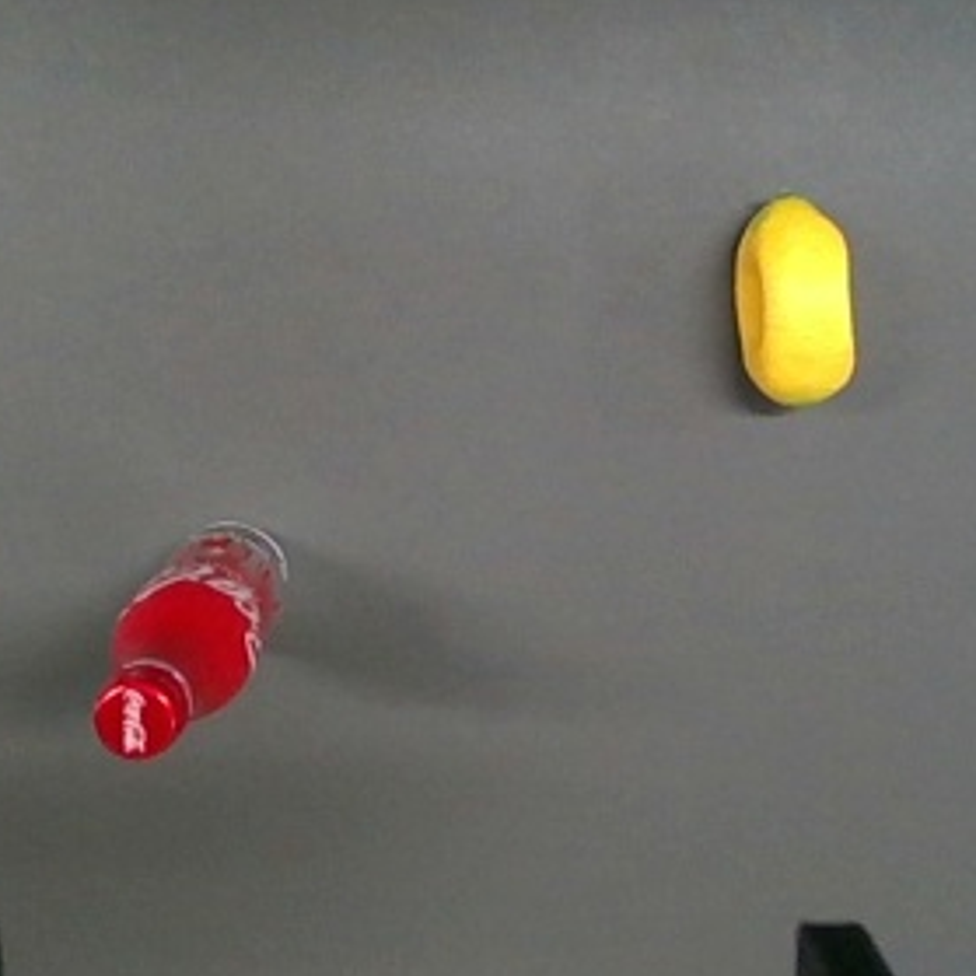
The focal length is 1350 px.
[request] Would pushing the yellow lemon @ [792, 306] to the right, as seen from the camera, move it toward the red bottle @ [180, 645]?
[reply] no
[request] If this photo were mirrored left-to-right, would the yellow lemon @ [792, 306] appear on the right or left of the red bottle @ [180, 645]?
[reply] left
